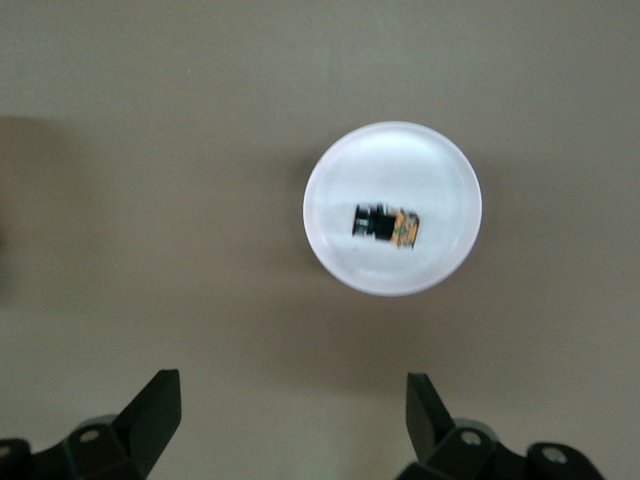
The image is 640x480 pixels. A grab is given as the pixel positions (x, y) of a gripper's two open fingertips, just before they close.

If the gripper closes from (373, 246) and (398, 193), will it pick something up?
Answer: Yes

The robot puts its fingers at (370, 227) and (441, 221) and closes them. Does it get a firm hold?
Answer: No

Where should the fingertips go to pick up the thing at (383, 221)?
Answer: [[380, 244], [393, 196]]

